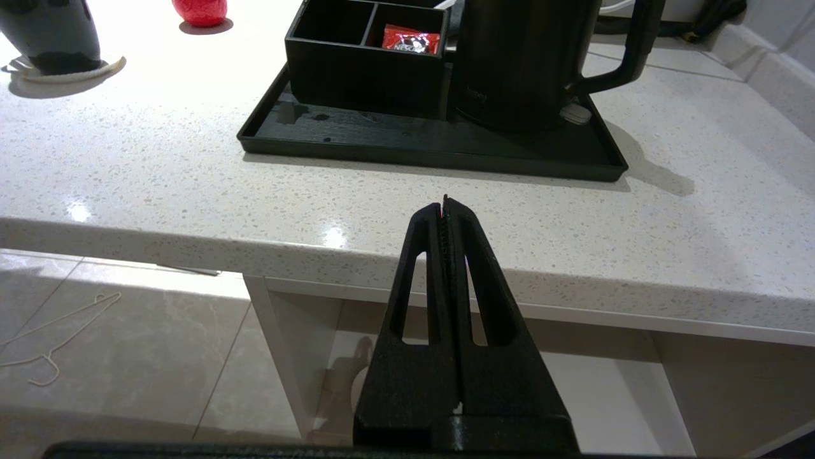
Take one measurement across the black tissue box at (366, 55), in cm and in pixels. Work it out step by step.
True span ≈ 15.9 cm
Opposite edges: (285, 46), (444, 64)
Span in the image = √((444 - 285)² + (64 - 46)²) = 160 px
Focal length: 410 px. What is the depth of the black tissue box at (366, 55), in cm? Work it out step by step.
Distance from the camera = focal length × true span / span in the image = 410 × 15.9 / 160 = 40.7 cm
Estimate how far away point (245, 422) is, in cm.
106.1
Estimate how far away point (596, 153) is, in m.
0.386
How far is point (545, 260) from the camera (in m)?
0.287
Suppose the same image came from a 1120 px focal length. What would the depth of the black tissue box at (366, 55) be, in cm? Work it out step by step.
Distance from the camera = focal length × true span / span in the image = 1120 × 15.9 / 160 = 111.3 cm
